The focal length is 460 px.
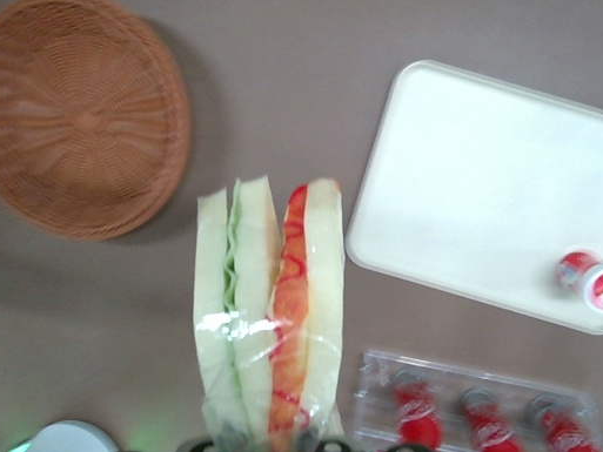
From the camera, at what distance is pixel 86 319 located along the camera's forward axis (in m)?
0.677

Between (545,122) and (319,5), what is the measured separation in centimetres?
30.8

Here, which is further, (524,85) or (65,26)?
(65,26)

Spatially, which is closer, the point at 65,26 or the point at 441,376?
the point at 65,26

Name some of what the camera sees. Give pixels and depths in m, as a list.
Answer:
- wrapped wedge (268, 330): 0.127 m

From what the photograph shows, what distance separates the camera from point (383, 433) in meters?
0.643

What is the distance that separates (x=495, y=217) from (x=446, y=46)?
0.718 feet

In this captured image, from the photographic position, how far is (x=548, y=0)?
0.509 m

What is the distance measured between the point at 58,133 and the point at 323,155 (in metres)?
0.345

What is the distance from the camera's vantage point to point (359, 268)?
23.73 inches

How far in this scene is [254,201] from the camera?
0.505 ft

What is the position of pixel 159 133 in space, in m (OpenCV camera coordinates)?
(-0.178, -0.117, 0.586)

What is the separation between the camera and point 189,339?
0.659 meters

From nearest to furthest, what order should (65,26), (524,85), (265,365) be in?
(265,365) < (524,85) < (65,26)

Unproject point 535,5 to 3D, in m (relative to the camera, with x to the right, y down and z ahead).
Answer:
(0.272, -0.257, 0.512)

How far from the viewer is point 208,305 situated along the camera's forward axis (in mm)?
134

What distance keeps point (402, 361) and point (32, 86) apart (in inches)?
23.76

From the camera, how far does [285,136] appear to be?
22.99 inches
